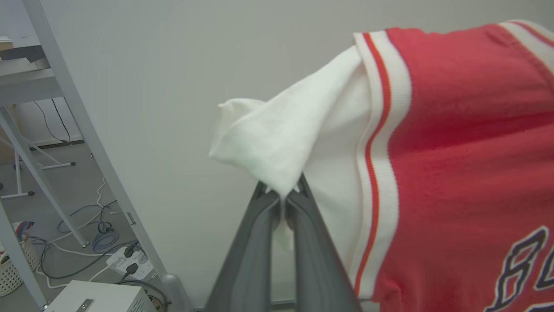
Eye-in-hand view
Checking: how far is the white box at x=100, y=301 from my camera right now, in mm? That's 571 millimeters.
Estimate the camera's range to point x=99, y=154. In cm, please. Around 39.5 centimeters.
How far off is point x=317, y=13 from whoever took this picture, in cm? Close to 29.0 centimeters.
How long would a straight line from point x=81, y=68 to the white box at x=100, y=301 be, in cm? They're about 61.7 centimeters apart.
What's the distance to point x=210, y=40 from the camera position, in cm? Maybe 30.7 centimeters.
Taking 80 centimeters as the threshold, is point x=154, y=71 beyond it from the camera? nope
